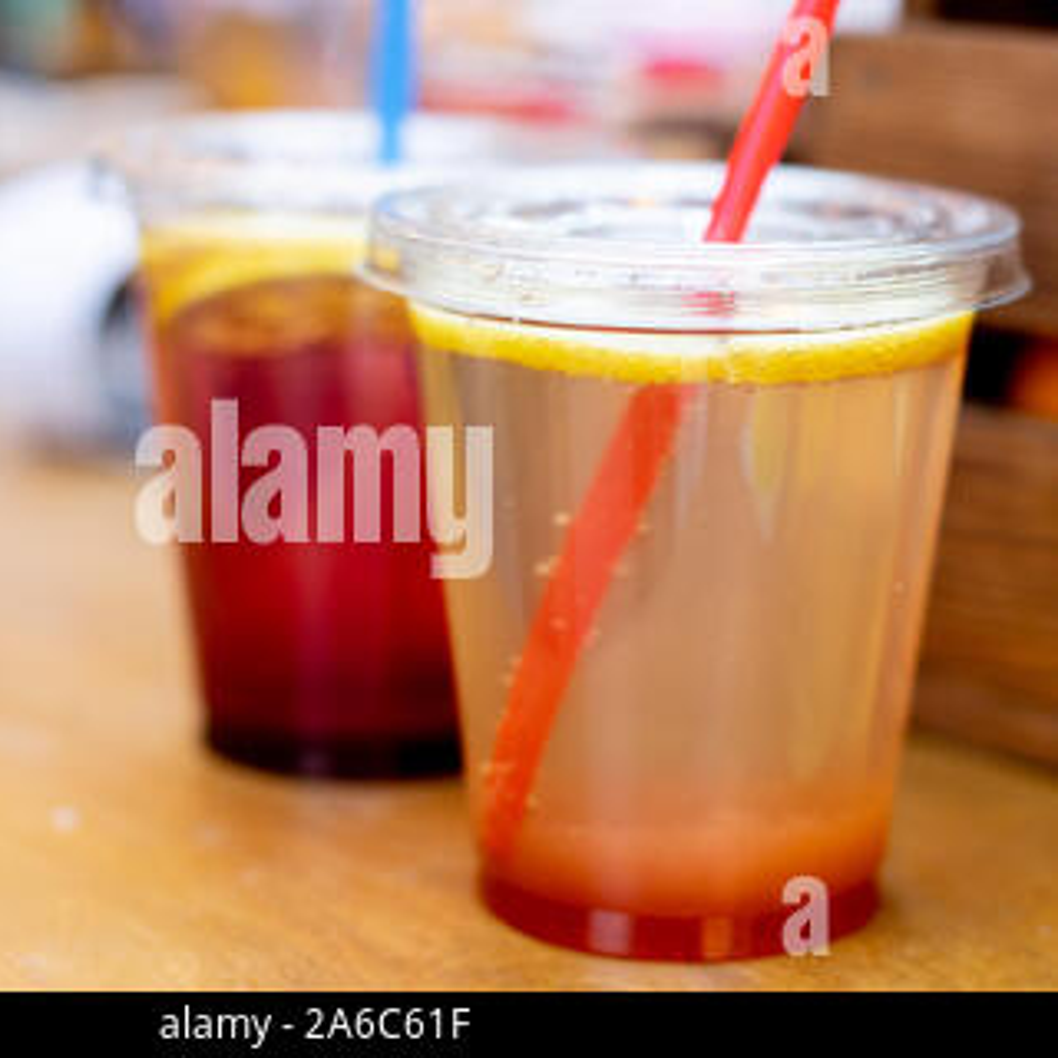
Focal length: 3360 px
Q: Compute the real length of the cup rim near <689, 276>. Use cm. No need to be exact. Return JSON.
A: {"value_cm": 10}
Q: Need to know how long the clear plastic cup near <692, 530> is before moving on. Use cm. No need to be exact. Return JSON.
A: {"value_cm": 12}
